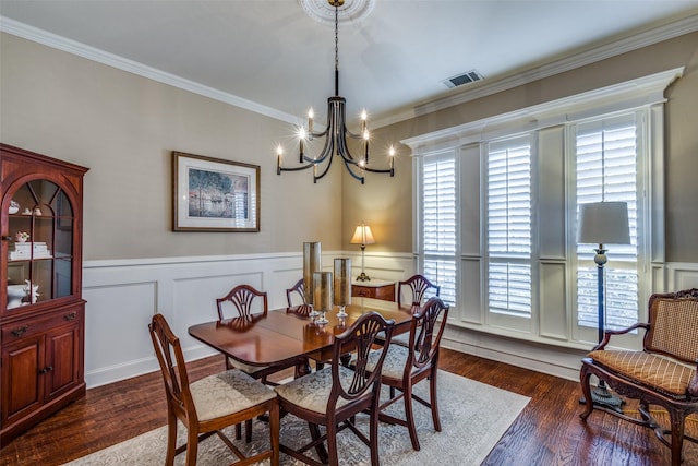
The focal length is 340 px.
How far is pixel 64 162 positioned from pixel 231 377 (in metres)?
2.10

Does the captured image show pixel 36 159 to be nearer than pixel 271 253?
Yes

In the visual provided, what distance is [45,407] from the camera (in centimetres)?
242

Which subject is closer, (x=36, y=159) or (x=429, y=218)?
(x=36, y=159)

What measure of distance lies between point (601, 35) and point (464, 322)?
2966mm

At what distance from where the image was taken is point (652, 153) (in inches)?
108

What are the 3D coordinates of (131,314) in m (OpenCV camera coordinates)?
(-2.07, 0.78, 3.22)

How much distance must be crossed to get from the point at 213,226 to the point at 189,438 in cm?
252

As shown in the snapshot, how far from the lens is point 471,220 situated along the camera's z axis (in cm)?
382

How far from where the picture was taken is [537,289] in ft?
11.0

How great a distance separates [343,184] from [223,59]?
101 inches

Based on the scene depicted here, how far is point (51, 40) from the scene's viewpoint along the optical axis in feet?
9.13

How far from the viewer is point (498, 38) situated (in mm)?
2826

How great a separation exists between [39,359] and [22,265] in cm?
67

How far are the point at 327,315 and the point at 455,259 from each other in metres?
1.97

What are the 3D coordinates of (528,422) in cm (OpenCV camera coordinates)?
(129, 136, 244)

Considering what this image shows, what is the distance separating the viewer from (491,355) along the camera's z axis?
12.2ft

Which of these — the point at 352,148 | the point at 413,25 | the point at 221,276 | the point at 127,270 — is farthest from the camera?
the point at 352,148

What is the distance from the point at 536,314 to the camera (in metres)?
3.35

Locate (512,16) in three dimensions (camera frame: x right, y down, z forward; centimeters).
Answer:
(122, -162, 255)

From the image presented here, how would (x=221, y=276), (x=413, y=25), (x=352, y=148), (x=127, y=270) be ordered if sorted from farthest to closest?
(x=352, y=148)
(x=221, y=276)
(x=127, y=270)
(x=413, y=25)

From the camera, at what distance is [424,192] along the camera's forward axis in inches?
168

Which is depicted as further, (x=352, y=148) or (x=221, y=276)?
(x=352, y=148)
